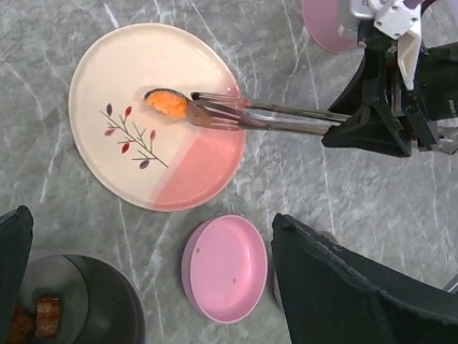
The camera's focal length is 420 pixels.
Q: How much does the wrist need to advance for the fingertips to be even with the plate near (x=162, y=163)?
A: Approximately 0.214 metres.
